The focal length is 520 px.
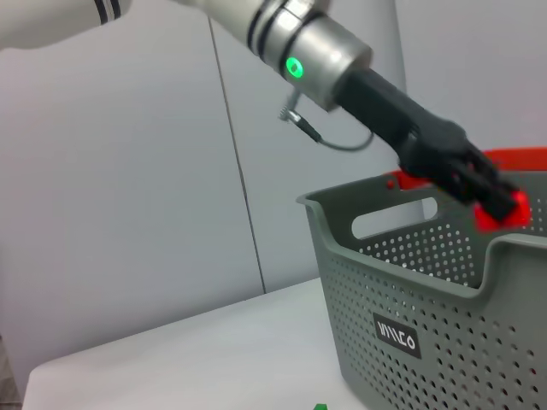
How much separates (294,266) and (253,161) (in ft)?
0.668

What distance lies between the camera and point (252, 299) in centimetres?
86.0

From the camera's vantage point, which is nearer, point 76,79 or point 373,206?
point 373,206

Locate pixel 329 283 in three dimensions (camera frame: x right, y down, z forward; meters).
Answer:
(0.048, 0.073, 0.489)

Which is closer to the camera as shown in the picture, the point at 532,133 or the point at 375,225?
the point at 532,133

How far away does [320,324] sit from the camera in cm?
70.3

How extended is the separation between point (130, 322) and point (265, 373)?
1.086ft

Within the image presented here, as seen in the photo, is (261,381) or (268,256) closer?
(261,381)

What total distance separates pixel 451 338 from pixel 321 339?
0.350 meters

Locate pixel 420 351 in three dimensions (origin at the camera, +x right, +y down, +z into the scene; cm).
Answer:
(9.7, 9.9, 35.7)

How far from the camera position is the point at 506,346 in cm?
27.9

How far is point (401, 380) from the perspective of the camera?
1.285 feet

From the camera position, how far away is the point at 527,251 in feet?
0.799

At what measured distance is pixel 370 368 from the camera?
442mm

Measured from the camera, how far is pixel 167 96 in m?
0.805

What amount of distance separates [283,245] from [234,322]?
0.606 feet

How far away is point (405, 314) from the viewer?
36.1cm

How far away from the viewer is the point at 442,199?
592mm

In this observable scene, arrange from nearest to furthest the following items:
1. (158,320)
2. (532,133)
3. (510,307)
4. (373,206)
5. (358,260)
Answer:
(510,307)
(358,260)
(373,206)
(532,133)
(158,320)

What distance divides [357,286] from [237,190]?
1.539ft

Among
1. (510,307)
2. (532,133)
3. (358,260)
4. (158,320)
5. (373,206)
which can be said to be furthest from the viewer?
(158,320)

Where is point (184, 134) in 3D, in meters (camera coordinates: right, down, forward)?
(-0.150, -0.114, 0.822)

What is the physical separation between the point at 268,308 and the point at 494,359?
53.5 centimetres
